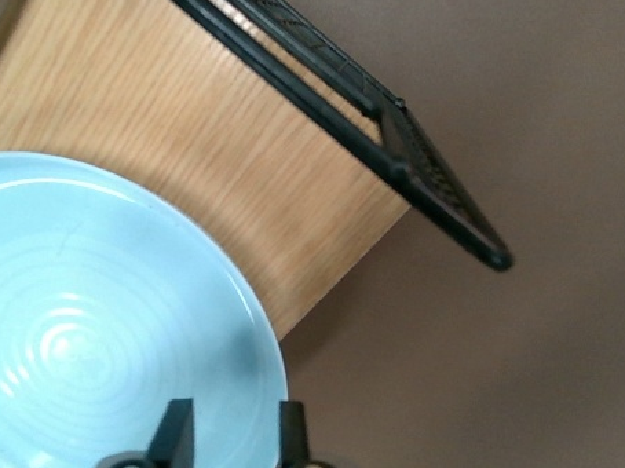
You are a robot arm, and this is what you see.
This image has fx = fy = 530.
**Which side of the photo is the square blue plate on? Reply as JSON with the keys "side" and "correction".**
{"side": "left", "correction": "The plate is round, not square."}

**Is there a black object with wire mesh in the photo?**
Yes, a black object with wire mesh is near the top of the photo.

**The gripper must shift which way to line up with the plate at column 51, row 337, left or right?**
left

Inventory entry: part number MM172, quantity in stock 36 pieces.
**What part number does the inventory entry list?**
Part number MM172

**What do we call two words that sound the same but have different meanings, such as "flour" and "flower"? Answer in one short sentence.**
They are called homophones.

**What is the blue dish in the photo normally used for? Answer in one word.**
Eating

